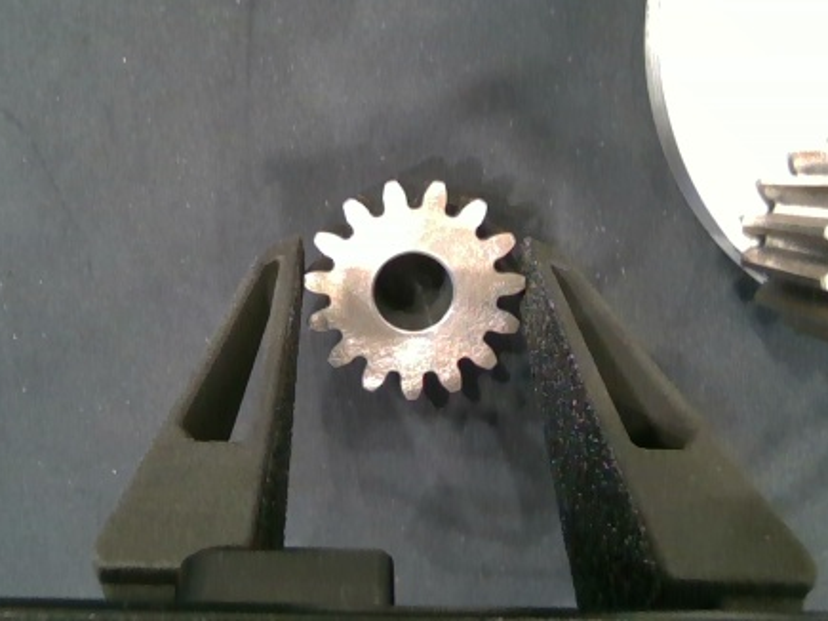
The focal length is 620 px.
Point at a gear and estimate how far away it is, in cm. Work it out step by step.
Pixel: (415, 286)
Endpoints: (395, 372), (438, 182)
Apparent size = sqrt((438 - 395)^2 + (372 - 182)^2) = 195 px
Real size: about 3.9 cm
Distance from the camera = focal length * real size / apparent size = 620 * 3.9 / 195 = 12.4 cm
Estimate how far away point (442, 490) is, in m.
0.150
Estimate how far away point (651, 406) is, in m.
0.085
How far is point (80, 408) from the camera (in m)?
0.149
